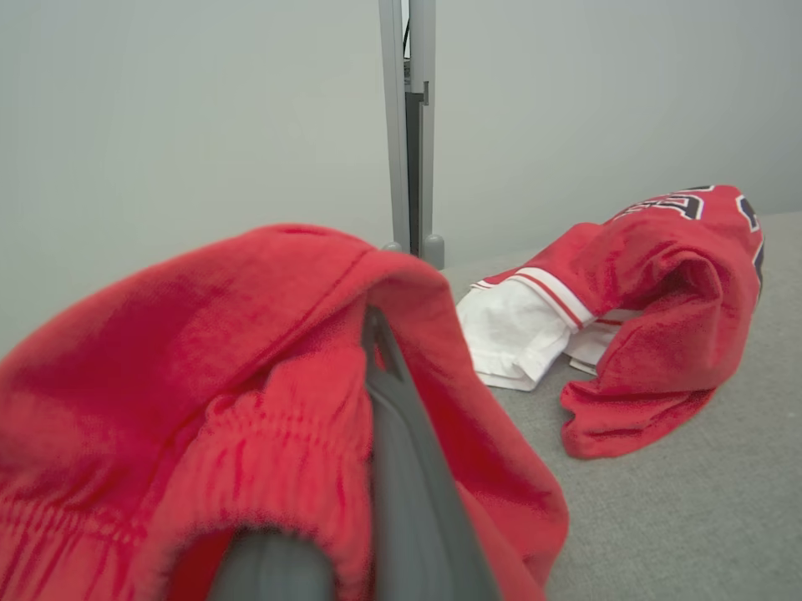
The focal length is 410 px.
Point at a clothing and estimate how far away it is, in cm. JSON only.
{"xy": [634, 297], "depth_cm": 25.7}
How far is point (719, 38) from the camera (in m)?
0.607
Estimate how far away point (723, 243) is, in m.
0.227
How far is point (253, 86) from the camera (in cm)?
56.6
